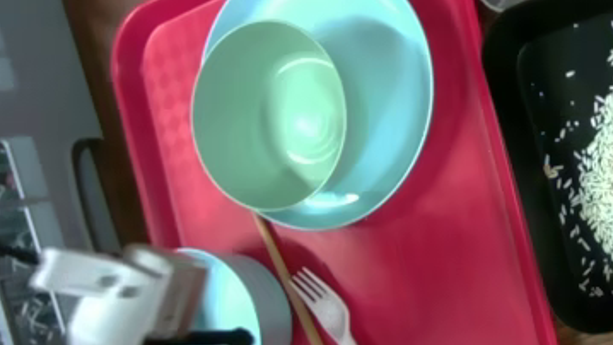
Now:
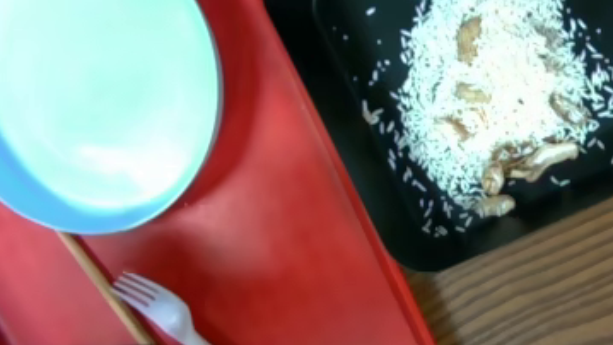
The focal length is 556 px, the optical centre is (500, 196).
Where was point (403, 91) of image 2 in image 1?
[587, 152]
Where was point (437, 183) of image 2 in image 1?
[603, 245]
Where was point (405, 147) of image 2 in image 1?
[578, 205]
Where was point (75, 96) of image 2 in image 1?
[298, 109]
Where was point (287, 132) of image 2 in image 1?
[470, 171]
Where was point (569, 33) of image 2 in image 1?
out of view
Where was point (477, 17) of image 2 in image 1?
out of view
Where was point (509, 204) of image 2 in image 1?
out of view
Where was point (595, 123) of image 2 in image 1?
out of view
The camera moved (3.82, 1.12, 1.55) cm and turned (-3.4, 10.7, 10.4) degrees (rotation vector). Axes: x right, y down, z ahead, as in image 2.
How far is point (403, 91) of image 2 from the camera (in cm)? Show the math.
In image 1: (587, 152)
Lens distortion: small
Corrected for the turn = (587, 152) rotated by (3.4, -10.7, -10.4) degrees = (471, 114)
Parallax in x = 471 − 403 = 68 px
Pixels from centre = 471 − 500 = -29 px
Depth = (focal length × move right − pixels from centre × move ahead) ÷ parallax = (556 × 3.82 − (-29) × 1.55) ÷ 68 = (2123.92 − (-44.95)) ÷ 68 = 2168.87 ÷ 68 = 31.9 cm
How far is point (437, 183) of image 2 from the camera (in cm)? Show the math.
In image 1: (603, 245)
Lens distortion: small
Corrected for the turn = (603, 245) rotated by (3.4, -10.7, -10.4) degrees = (502, 202)
Parallax in x = 502 − 437 = 65 px
Pixels from centre = 502 − 500 = 2 px
Depth = (focal length × move right − pixels from centre × move ahead) ÷ parallax = (556 × 3.82 − 2 × 1.55) ÷ 65 = (2123.92 − 3.1) ÷ 65 = 2120.82 ÷ 65 = 32.6 cm
